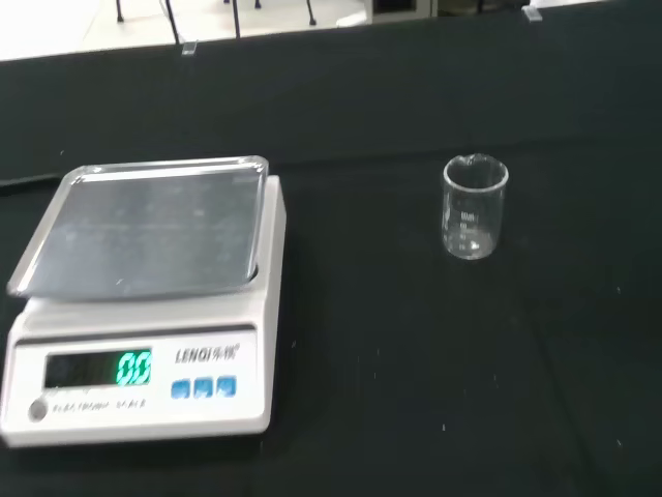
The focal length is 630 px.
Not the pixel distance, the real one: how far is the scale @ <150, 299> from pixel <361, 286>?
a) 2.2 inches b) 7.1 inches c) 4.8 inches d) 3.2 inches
b)
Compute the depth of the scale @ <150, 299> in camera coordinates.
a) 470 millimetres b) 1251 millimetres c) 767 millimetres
a)
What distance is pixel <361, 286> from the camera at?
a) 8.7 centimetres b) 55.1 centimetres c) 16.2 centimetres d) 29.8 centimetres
b)
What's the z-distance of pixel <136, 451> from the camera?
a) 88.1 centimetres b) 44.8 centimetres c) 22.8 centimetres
b)
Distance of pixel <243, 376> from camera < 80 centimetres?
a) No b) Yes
b)
